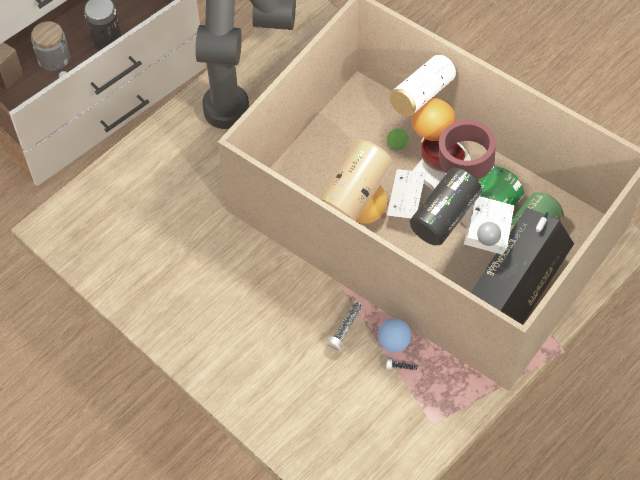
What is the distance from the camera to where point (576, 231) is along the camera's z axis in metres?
2.424

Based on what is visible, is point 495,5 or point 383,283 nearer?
point 383,283

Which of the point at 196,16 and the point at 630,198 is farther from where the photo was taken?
the point at 196,16

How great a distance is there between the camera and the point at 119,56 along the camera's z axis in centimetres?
327.2

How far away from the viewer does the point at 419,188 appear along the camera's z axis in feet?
7.846

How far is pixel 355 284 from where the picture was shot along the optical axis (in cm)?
234.3

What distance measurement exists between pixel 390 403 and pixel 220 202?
1.618 ft

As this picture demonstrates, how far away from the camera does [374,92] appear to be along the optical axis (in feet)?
8.470

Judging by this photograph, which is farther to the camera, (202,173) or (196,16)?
(196,16)

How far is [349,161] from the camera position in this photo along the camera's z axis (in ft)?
7.599

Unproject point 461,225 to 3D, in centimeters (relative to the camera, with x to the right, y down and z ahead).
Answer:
(25.2, -2.6, 243.3)

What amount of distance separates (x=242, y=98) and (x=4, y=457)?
41.83 inches

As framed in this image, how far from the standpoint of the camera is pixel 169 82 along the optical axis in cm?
350.1

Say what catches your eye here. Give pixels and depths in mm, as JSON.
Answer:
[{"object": "bolt", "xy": [343, 329], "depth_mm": 2310}]

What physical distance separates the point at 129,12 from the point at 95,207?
1133 millimetres

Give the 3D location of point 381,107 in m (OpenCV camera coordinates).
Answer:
(0.116, -0.249, 2.564)

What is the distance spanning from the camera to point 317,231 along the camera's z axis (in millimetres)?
2281

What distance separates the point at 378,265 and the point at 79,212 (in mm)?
583
